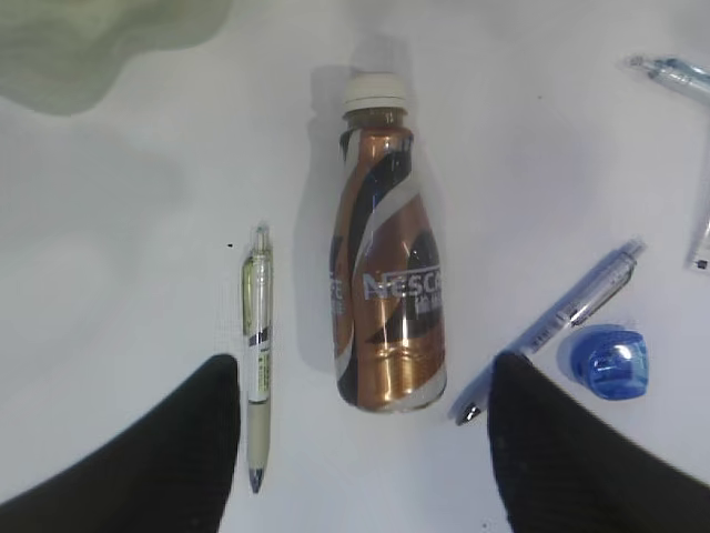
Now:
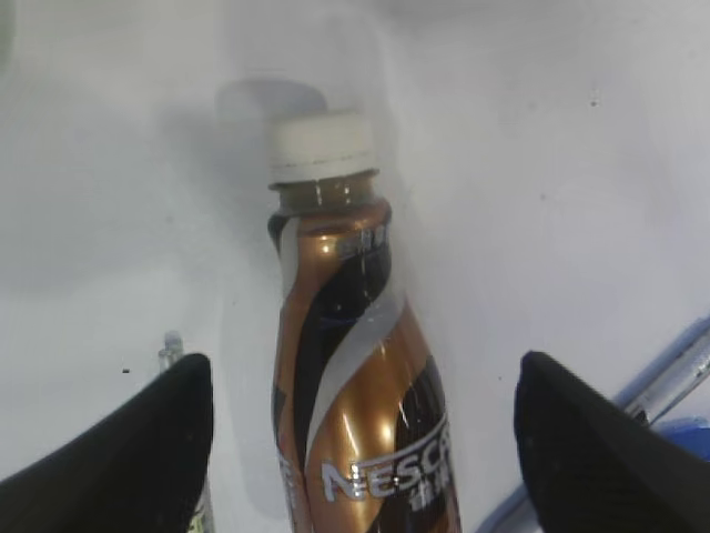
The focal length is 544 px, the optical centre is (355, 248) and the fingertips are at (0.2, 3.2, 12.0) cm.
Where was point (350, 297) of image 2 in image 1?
[387, 176]
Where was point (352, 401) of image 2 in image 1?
[384, 237]
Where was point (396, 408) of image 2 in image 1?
[410, 245]
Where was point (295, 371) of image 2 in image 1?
[351, 220]
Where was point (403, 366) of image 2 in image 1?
[415, 223]
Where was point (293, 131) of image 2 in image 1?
[362, 81]
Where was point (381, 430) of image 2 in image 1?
[400, 256]
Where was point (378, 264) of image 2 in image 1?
[405, 162]
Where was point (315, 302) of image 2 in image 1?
[367, 177]
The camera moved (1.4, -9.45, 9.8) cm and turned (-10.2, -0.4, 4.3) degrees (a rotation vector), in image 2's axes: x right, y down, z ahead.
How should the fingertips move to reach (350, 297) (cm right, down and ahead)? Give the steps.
In image 1: (387, 176)
Lens distortion: small
Without the rotation = (387, 176) rotated by (10.2, 0.4, -4.3) degrees = (383, 72)
Parallax in y = 72 - 297 = -225 px
Pixels from centre = 72 - 248 = -176 px
Depth = (focal length * move down - pixels from centre * move ahead) / parallax = (544 * (-9.45) - (-176) * 9.8) / (-225) = (-5140.8 - (-1724.8)) / (-225) = -3416 / (-225) = 15.2 cm
Right of the camera = (x - centre x) * depth / focal length = (350 - 355) * 15.2 / 544 = -0.1 cm
Down from the camera = (y - centre y) * depth / focal length = (297 - 248) * 15.2 / 544 = 1.4 cm
From the fingertips = (right, down, depth) - fingertips = (-0.1, 1.4, 15.2) - (0.2, 3.2, 12.0) = (-0.3, -1.8, 3.2) cm
Between the fingers? no
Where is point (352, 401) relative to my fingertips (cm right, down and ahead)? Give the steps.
In image 1: (384, 237)
Lens distortion: small
Without the rotation = (384, 237) rotated by (10.2, 0.4, -4.3) degrees = (384, 136)
Parallax in y = 136 - 401 = -265 px
Pixels from centre = 136 - 248 = -112 px
Depth = (focal length * move down - pixels from centre * move ahead) / parallax = (544 * (-9.45) - (-112) * 9.8) / (-265) = (-5140.8 - (-1097.6)) / (-265) = -4043.2 / (-265) = 15.3 cm
Right of the camera = (x - centre x) * depth / focal length = (352 - 355) * 15.3 / 544 = -0.1 cm
Down from the camera = (y - centre y) * depth / focal length = (401 - 248) * 15.3 / 544 = 4.3 cm
From the fingertips = (right, down, depth) - fingertips = (-0.1, 4.3, 15.3) - (0.2, 3.2, 12.0) = (-0.3, 1.1, 3.3) cm
Between the fingers? no
